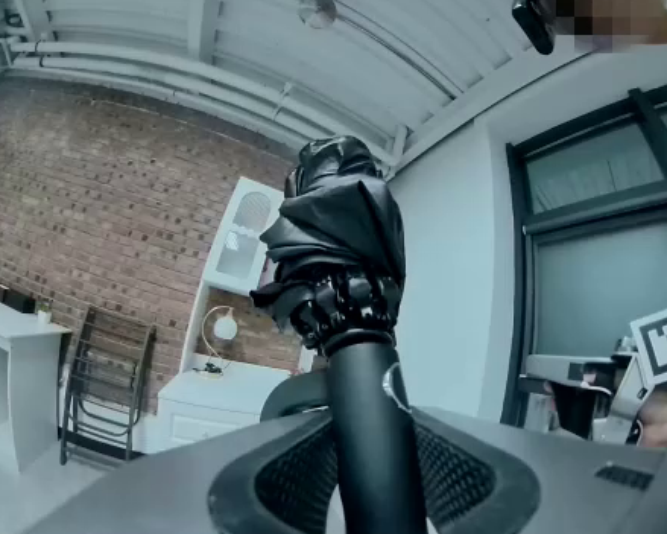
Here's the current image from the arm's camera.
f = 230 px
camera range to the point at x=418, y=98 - 156 cm.
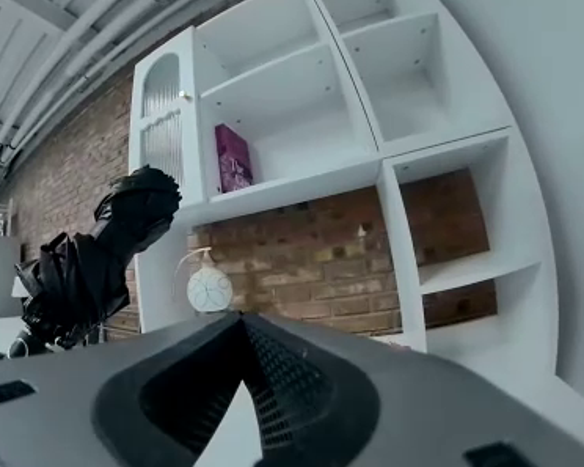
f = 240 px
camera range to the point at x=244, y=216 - 88 cm.
